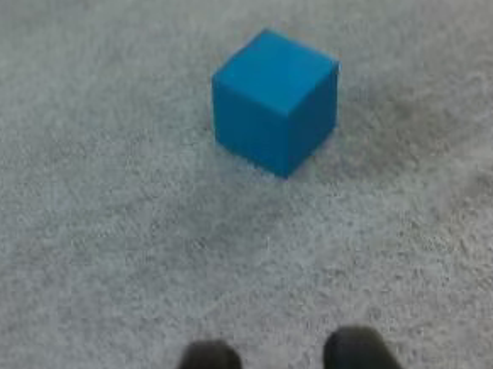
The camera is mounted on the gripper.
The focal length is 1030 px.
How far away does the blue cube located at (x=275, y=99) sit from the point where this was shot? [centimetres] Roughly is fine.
The camera is 38 centimetres from the blue cube located at (x=275, y=99).

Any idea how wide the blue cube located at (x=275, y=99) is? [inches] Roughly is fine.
My estimate is 2 inches.

